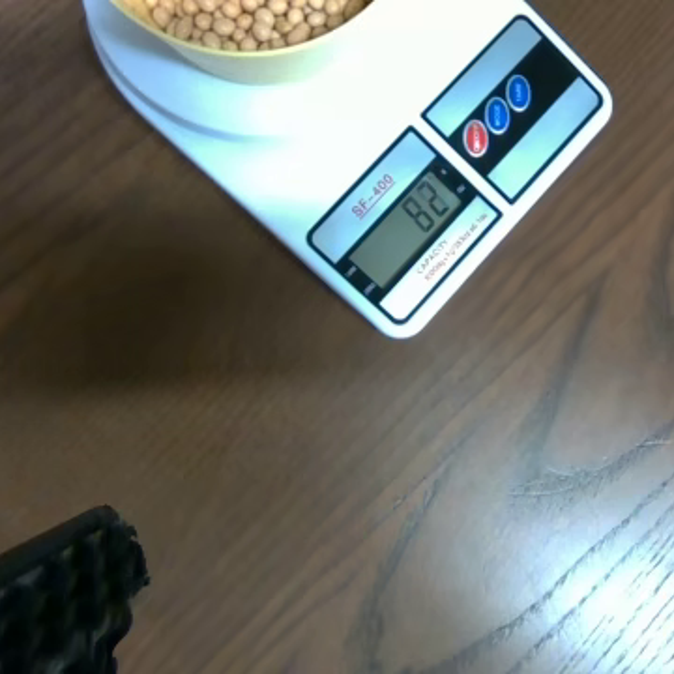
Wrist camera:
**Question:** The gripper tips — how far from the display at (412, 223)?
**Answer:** 186 millimeters away.

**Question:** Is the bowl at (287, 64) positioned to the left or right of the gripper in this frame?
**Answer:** For the bowl at (287, 64), it's left.

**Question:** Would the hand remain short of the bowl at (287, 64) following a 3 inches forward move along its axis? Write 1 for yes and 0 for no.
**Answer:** 1

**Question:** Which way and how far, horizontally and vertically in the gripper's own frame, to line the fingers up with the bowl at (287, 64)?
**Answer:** It's 50 millimeters left and 65 millimeters up.

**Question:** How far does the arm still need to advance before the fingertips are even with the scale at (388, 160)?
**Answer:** Around 196 millimeters forward.

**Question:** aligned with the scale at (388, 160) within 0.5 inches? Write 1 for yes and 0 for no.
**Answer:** 0

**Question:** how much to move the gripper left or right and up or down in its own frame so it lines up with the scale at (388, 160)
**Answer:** It's 17 millimeters left and 26 millimeters up.

